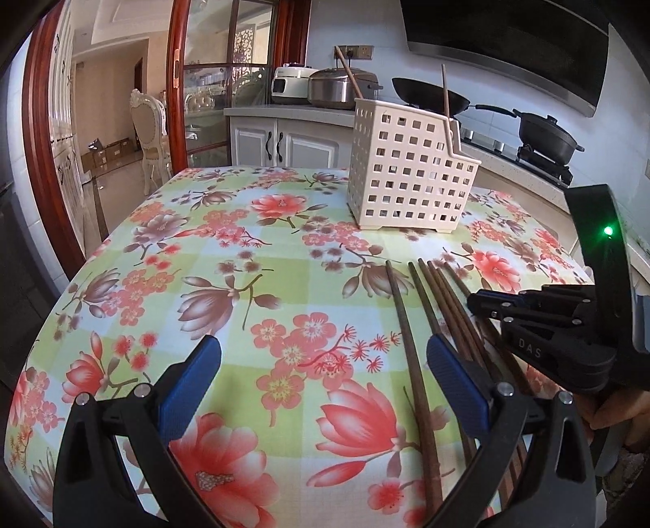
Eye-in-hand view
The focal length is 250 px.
What is the depth value of point 234,168? Round it. Say it as you would aloud. forty-four centimetres
Find the distance between point 371,386 and the camera. Round it. Say it as you would aloud. fourteen centimetres
For this image, determine the depth of point 521,244. Round it. Say it as you would aloud. thirty-two centimetres
How far off is point 489,94 from whoever took this picture? Round it. Say it as you would aloud. seventy-three centimetres
How much more remote from the camera is point 296,158 than point 339,297? Round it. Say it as you would aloud. seventy-one centimetres
